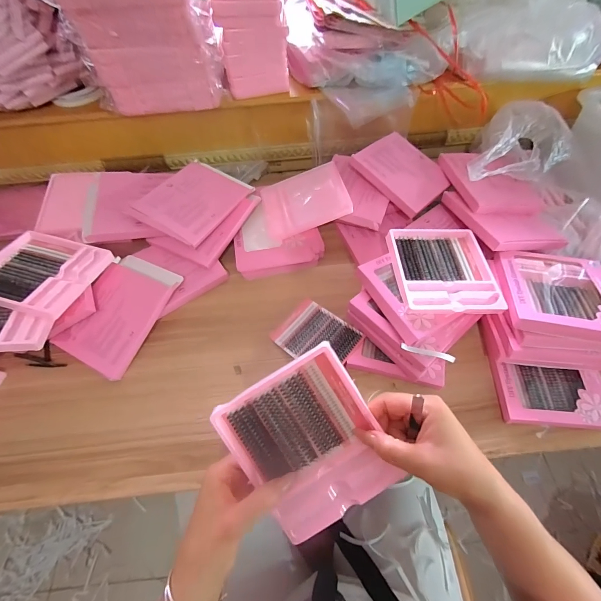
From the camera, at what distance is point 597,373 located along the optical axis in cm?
43.1

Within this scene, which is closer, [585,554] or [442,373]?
[442,373]

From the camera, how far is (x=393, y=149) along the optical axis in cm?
59.6

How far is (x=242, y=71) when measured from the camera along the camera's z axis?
54.2cm

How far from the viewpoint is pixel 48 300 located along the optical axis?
43.8 cm

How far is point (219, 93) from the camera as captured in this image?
1.775ft

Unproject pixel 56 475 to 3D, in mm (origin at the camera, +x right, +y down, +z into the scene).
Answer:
(-318, 228, 403)

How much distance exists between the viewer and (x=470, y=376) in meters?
0.455

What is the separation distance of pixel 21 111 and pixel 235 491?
78.4 cm

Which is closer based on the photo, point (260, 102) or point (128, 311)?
point (128, 311)

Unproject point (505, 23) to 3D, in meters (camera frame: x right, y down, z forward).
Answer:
(0.345, -0.464, 0.519)

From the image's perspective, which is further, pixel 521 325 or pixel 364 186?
pixel 364 186

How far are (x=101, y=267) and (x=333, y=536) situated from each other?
0.619m

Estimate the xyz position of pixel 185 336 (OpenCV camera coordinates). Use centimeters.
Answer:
(-18.7, 5.9, 50.3)

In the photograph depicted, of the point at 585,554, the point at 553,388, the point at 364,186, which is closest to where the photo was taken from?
the point at 553,388

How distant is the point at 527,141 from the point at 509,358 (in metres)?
0.393

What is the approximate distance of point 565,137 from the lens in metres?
0.530

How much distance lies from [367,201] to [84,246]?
489mm

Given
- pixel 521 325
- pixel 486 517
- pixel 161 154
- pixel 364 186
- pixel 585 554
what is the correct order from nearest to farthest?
pixel 486 517 < pixel 521 325 < pixel 364 186 < pixel 161 154 < pixel 585 554

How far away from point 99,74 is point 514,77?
0.708m

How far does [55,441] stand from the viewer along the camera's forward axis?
1.375 ft

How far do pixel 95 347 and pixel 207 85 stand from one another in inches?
18.32

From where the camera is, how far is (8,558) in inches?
38.10
